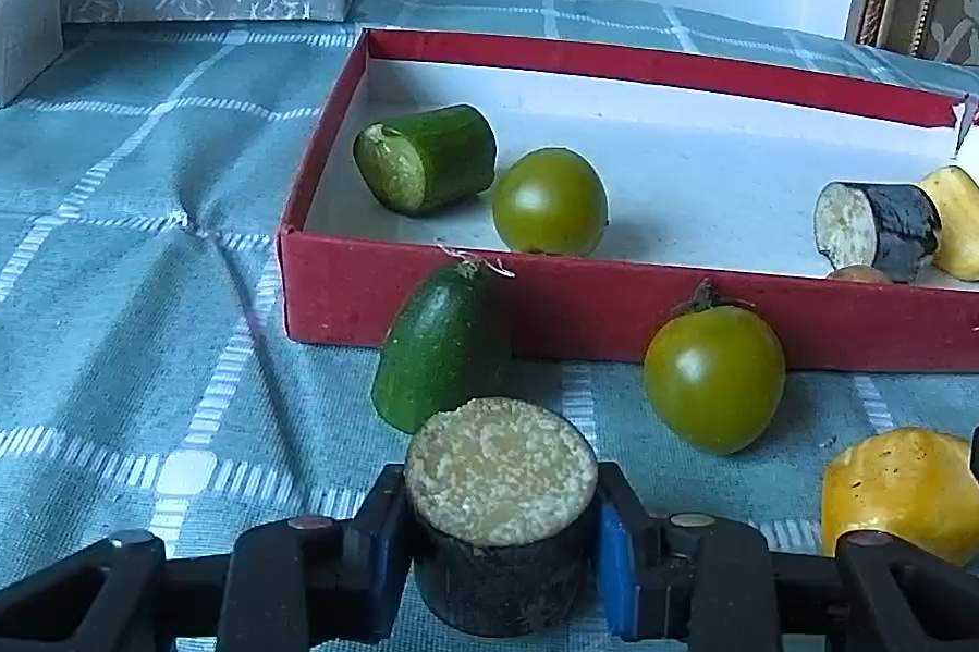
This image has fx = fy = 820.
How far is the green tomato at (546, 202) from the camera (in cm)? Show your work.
Physical size ≈ 3.5 cm
Opposite edges: (490, 202), (607, 202)
Size in the image = 607 - 490 = 117 px
Depth = focal length × physical size / size in the image = 820 × 3.5 / 117 = 24.5 cm
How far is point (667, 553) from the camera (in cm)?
10.7
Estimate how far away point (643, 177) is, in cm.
31.9
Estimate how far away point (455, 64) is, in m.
0.36
